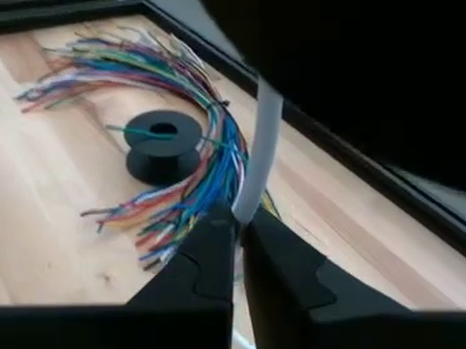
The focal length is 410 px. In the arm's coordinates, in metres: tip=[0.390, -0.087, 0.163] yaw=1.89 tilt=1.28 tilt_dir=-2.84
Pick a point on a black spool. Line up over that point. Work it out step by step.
Black spool: at (161, 141)
Spot straight below the gripper: (240, 218)
Offset right in the image ≈ -0.034 m
Offset up in the image ≈ 0.202 m
Image right, in the arm's axes = (cos(yaw), sin(yaw)) = (cos(1.89), sin(1.89)) = (-0.314, 0.949)
Image up, in the arm's axes = (-sin(yaw), cos(yaw)) = (-0.949, -0.314)
Move = offset right × image right + offset up × image up = -0.034 × (-0.314, 0.949) + 0.202 × (-0.949, -0.314) = (-0.181, -0.096) m
Target = tip + move = (0.390, -0.087) + (-0.181, -0.096) = (0.209, -0.183) m
Length of the move = √((-0.181)² + (-0.096)²) = 0.205 m
Already lined up (within 0.02 m)? 0.205 ≥ 0.02, so no
